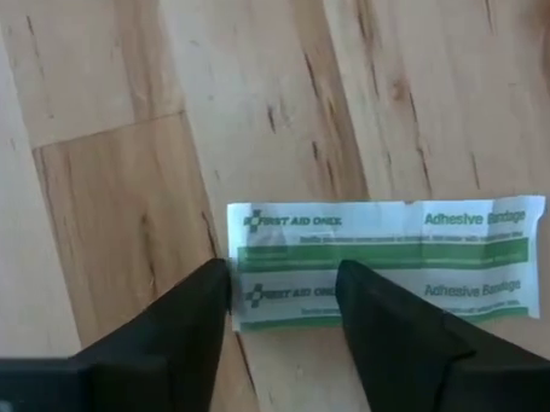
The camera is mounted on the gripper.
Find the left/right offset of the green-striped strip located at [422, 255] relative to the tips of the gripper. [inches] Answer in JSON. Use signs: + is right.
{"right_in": 1.4}
